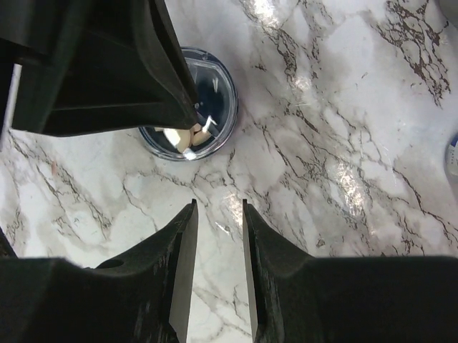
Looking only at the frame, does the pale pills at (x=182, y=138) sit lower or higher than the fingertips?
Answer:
Higher
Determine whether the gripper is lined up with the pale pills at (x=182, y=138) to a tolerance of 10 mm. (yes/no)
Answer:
No
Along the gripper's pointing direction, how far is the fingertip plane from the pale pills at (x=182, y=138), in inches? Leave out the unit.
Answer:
2.5
